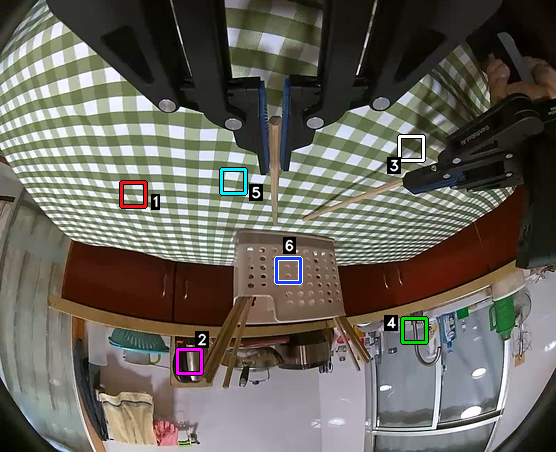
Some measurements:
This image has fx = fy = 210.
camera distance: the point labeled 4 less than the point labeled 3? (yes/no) No.
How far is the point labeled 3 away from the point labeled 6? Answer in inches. 9.6
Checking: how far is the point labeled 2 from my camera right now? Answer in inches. 26.1
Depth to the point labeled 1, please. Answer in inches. 9.1
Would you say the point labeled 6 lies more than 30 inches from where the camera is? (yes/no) No.
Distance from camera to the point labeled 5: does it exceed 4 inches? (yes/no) Yes.
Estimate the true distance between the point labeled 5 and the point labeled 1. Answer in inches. 5.4
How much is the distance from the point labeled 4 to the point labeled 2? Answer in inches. 46.9
